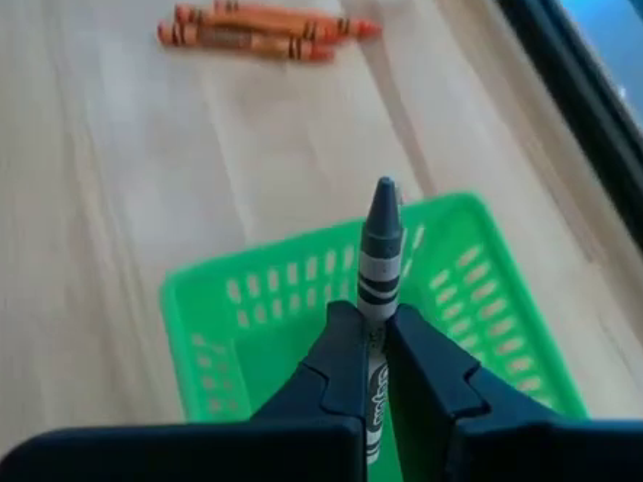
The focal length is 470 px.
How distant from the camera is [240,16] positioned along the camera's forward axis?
25.2 centimetres

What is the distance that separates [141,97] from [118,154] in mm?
34

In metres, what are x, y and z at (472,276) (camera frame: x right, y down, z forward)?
(0.057, 0.013, 0.174)

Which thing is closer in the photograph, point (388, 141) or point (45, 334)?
point (45, 334)

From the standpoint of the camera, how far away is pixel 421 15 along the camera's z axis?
10.85 inches

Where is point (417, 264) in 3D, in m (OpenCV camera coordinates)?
(0.040, 0.010, 0.193)

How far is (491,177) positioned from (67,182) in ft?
0.664

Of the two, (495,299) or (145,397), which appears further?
(145,397)

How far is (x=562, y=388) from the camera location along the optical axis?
14.5 centimetres

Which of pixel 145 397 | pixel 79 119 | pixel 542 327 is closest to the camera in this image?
pixel 542 327

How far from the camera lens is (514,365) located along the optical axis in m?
0.163

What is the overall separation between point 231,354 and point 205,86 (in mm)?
138

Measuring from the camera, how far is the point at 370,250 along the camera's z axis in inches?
3.60

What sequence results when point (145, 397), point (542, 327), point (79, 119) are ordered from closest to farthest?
point (542, 327) < point (145, 397) < point (79, 119)

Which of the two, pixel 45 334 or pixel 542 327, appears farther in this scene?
pixel 45 334

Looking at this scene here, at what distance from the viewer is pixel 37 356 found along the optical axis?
188mm

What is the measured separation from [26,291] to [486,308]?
184 mm

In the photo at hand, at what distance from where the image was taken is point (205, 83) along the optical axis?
245mm

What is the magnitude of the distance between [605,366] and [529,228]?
71 millimetres

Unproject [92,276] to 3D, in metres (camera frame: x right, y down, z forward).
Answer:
(-0.097, 0.015, 0.202)

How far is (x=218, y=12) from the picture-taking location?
0.252 metres

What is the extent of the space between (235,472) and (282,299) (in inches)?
5.62

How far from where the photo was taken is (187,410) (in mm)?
133
